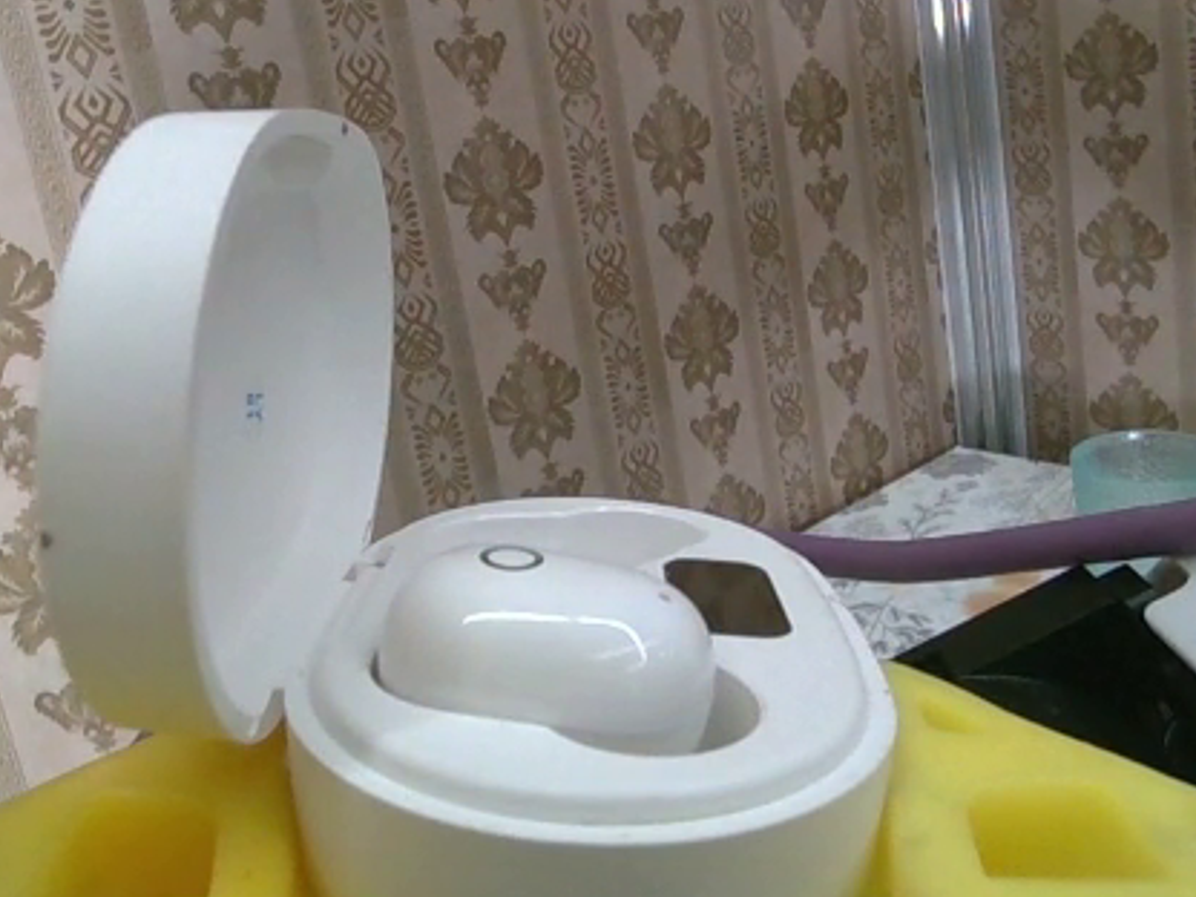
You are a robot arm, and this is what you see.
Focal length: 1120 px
the earbud measured length = 2.0 centimetres
range to the lid = 5.3 centimetres
the earbud z-depth = 6.5 centimetres
